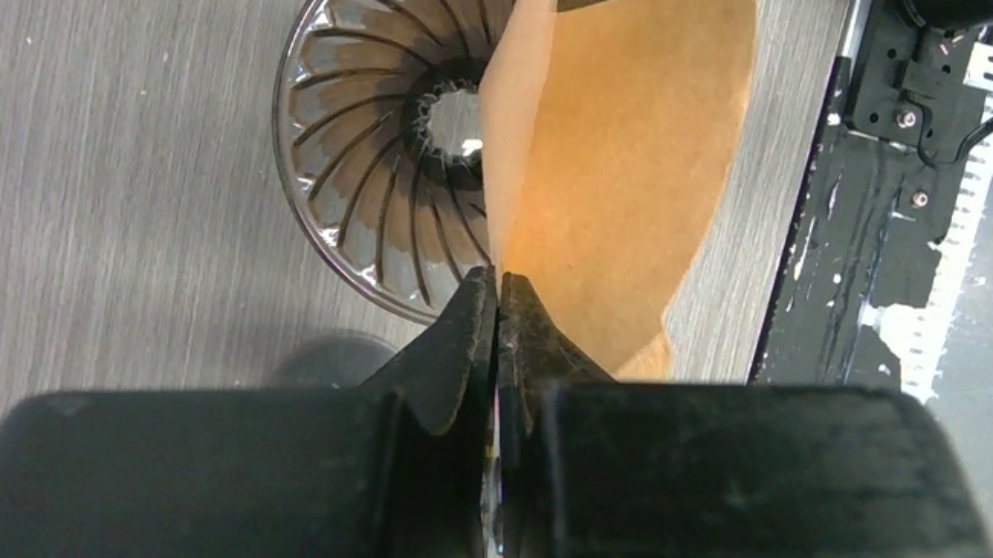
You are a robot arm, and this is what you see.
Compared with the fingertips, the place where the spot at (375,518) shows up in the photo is lower.
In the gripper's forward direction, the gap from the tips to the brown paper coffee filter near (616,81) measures 3.7 cm.
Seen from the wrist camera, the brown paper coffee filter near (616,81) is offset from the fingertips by 2.8 cm to the right.
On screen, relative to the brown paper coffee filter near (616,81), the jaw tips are lower.
